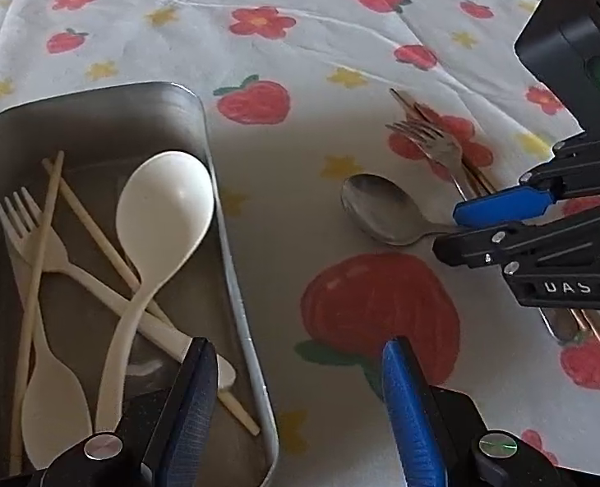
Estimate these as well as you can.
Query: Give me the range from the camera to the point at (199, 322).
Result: ~23.0 cm
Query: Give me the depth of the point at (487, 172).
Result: ~30.5 cm
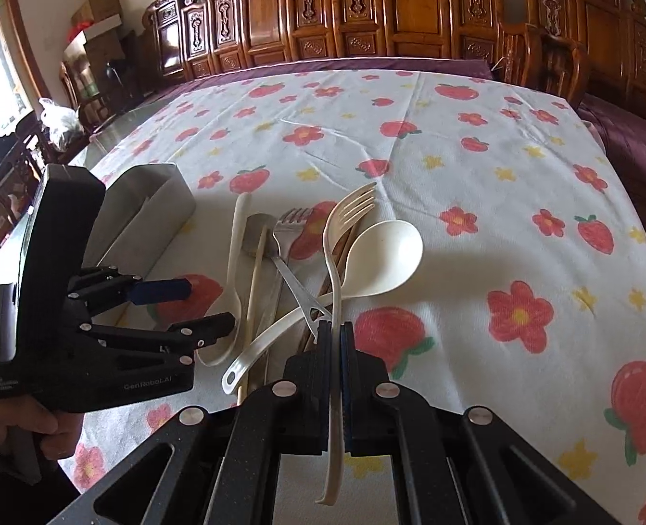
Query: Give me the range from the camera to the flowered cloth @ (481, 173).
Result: ~26.8 cm
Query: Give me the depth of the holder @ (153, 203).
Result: ~25.2 cm
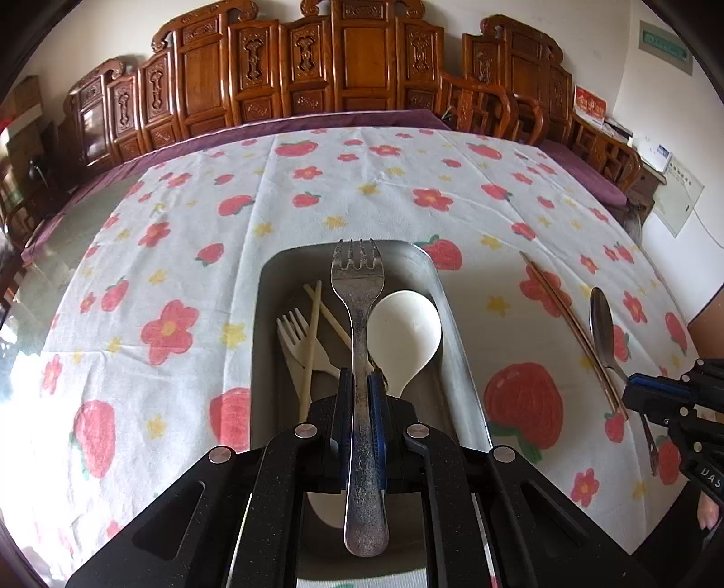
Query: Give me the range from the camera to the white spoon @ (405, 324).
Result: ~19.6 cm
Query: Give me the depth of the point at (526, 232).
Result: ~31.0 cm
